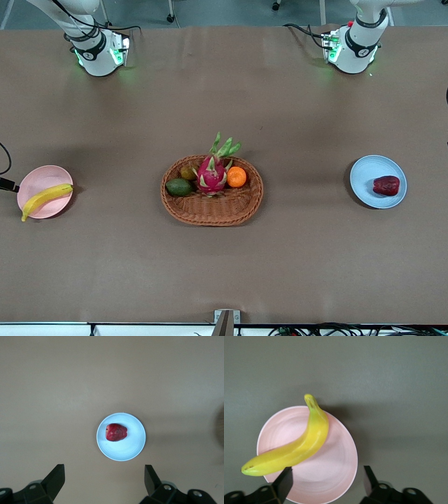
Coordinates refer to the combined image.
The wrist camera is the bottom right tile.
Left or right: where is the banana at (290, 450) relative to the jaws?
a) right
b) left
b) left
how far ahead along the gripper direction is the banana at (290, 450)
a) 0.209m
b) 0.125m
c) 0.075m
c) 0.075m
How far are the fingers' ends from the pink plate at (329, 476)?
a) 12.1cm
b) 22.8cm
a) 12.1cm
